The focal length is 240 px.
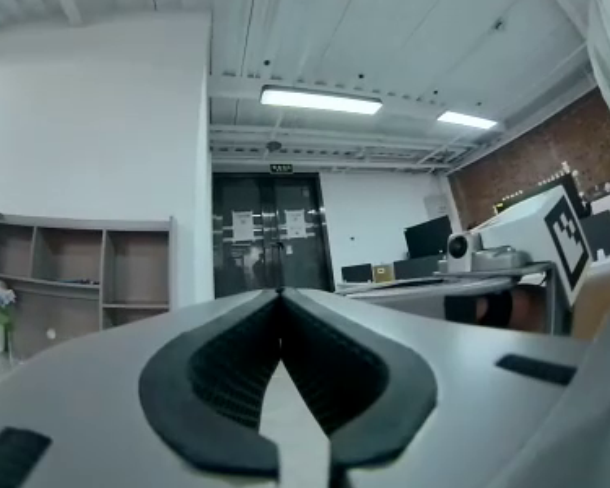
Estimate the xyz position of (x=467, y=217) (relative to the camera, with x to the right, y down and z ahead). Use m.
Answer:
(3.087, -0.372, 4.289)

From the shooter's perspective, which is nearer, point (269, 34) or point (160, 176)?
point (160, 176)

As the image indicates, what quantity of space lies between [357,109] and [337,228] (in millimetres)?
2133

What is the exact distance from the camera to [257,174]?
11.946 ft

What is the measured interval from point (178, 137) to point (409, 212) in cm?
413.0

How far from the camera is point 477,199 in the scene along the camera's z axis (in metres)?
4.043

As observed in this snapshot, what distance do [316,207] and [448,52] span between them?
273.8cm

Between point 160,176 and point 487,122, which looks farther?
point 487,122

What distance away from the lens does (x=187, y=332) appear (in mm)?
78

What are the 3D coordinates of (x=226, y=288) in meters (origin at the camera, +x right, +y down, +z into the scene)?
(-1.072, 0.653, 3.396)

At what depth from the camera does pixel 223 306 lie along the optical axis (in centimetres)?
9.7

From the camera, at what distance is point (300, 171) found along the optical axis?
3768 mm

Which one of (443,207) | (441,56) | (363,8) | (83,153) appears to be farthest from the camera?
(443,207)

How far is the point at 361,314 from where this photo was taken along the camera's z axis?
3.64 inches

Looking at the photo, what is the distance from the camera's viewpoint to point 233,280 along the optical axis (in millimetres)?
3432

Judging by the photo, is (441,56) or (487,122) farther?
(487,122)

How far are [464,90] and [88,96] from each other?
11.917ft

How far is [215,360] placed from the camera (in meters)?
0.077

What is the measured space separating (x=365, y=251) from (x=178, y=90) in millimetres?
3484

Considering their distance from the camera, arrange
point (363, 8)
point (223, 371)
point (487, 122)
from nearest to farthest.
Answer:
point (223, 371) < point (363, 8) < point (487, 122)

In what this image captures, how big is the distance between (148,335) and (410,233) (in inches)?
104.06

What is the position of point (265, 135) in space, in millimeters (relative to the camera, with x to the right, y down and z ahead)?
(-462, -1286, 2705)

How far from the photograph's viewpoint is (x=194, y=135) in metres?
0.998
